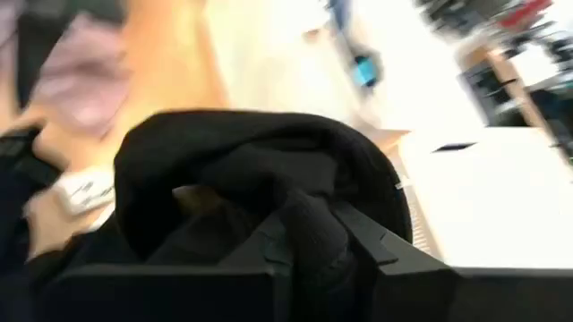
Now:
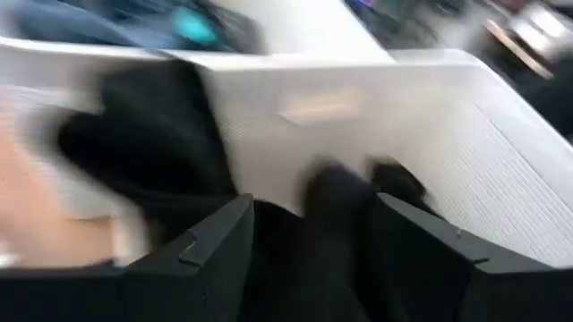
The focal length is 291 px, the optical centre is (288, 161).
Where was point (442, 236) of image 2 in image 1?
on the gripper
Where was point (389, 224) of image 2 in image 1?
on the gripper
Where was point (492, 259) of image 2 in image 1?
on the gripper
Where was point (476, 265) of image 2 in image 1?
on the gripper
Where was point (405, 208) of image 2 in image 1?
on the gripper
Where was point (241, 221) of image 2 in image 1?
on the gripper
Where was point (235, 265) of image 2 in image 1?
on the gripper
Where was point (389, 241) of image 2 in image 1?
on the gripper
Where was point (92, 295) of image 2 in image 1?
on the gripper
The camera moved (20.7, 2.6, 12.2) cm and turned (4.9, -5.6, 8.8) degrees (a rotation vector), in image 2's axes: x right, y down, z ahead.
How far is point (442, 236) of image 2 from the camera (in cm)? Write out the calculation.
Match in image 1: it moves with the camera, so can't triangulate
Depth by eye ≈ 7.2 cm
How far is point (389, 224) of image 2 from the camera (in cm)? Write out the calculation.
Match in image 1: it moves with the camera, so can't triangulate
Depth by eye ≈ 9.1 cm
